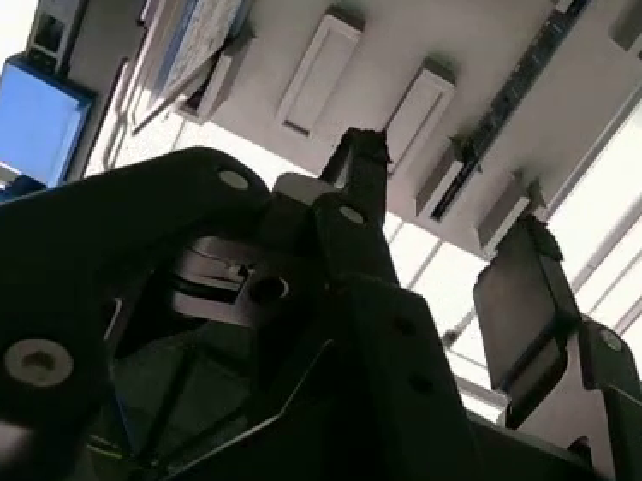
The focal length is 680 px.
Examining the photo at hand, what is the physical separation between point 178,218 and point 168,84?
0.431 feet

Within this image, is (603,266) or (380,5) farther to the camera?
(603,266)

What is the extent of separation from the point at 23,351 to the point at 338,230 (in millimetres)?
53

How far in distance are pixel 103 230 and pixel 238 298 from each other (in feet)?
0.085

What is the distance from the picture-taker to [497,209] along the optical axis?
322 millimetres

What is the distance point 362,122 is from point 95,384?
0.262m

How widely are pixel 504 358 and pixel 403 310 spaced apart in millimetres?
49

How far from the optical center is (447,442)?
0.072 meters

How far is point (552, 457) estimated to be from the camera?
86mm

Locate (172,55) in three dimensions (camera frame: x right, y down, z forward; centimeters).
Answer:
(-4.2, -5.3, 20.1)

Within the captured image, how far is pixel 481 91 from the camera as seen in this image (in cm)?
30.4

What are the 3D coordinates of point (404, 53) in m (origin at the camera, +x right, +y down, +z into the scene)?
(0.037, -0.082, 0.299)

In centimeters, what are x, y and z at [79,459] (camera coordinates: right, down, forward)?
(-2.3, 2.1, 6.9)

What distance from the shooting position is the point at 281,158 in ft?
1.114

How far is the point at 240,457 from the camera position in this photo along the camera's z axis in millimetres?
72

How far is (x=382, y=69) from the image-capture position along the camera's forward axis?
0.303 metres

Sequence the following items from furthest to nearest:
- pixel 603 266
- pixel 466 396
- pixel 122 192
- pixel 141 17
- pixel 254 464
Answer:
pixel 466 396, pixel 603 266, pixel 141 17, pixel 122 192, pixel 254 464

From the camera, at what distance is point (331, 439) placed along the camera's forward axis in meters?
0.078

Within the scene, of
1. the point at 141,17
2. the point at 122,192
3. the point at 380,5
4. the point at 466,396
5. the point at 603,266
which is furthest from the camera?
the point at 466,396

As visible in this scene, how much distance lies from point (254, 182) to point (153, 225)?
2.3 centimetres

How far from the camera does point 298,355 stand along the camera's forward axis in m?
0.101

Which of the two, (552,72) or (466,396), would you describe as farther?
(466,396)

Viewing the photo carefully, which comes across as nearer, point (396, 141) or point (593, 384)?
point (593, 384)
